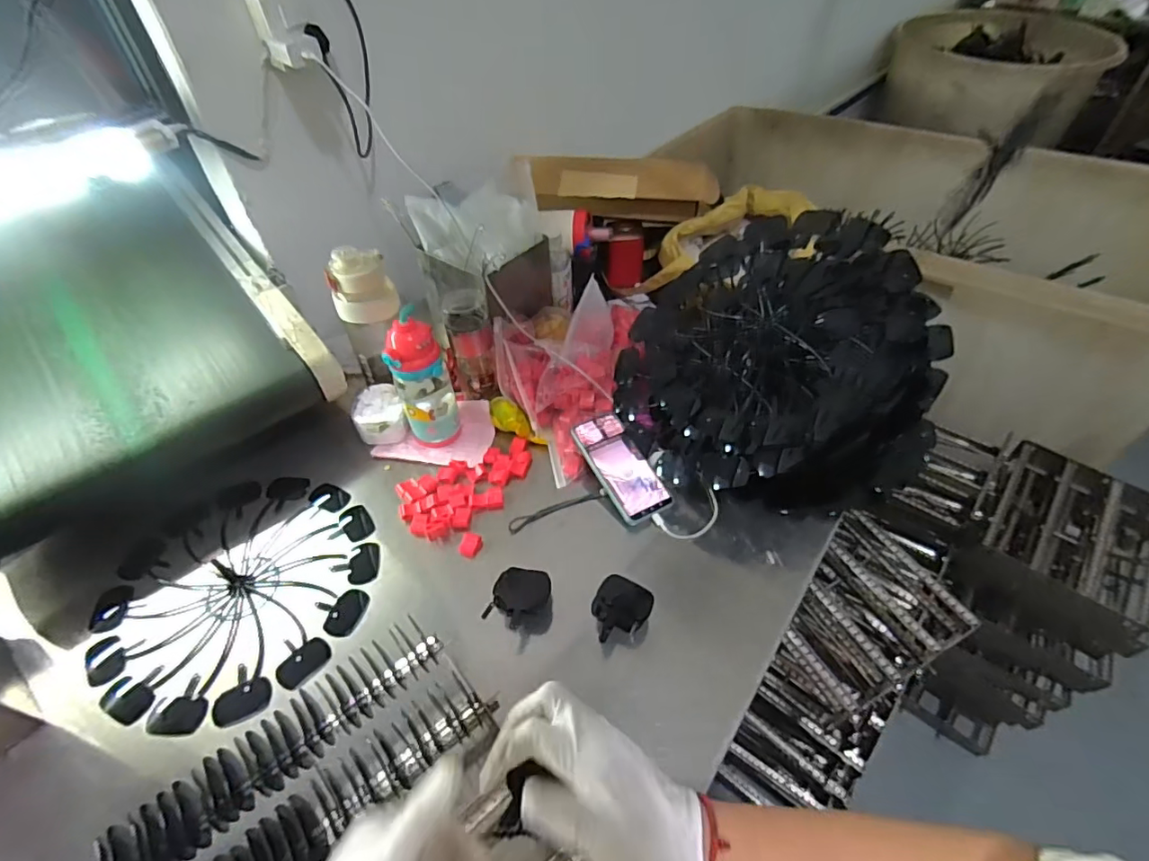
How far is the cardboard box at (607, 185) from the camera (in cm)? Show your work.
Edges: (532, 183), (721, 193)
Real size across the view ≈ 34.7 cm
Size in pixels = sqrt((721 - 532)^2 + (193 - 183)^2) = 189 px
Focal length ≈ 550 px
Distance = focal length * real size / size in pixels = 550 * 34.7 / 189 = 101.0 cm
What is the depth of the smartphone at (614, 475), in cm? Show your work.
Edges: (588, 420), (652, 515)
Real size across the view ≈ 15.6 cm
Size in pixels = sqrt((652 - 588)^2 + (515 - 420)^2) = 115 px
Distance = focal length * real size / size in pixels = 550 * 15.6 / 115 = 74.6 cm
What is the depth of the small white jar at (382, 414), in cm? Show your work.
Edges: (379, 383), (379, 445)
Real size across the view ≈ 9.6 cm
Size in pixels = 445 - 383 = 62 px
Distance = focal length * real size / size in pixels = 550 * 9.6 / 62 = 85.2 cm
